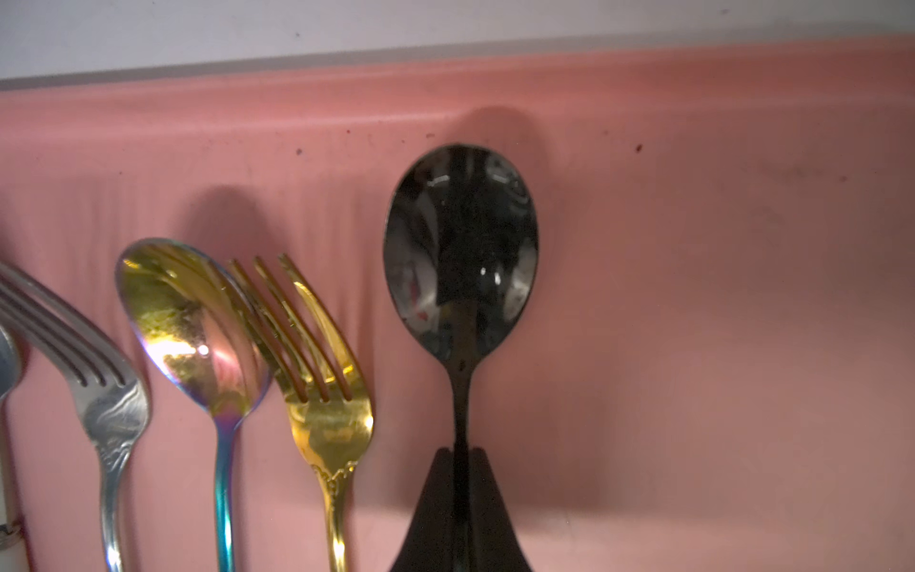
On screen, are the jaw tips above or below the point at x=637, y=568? above
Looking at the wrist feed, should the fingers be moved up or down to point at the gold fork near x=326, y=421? up
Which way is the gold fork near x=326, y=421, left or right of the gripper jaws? left
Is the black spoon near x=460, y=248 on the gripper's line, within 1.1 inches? no
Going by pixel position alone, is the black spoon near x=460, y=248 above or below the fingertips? above
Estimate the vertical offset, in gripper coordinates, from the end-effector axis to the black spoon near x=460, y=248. up by 2.4 inches
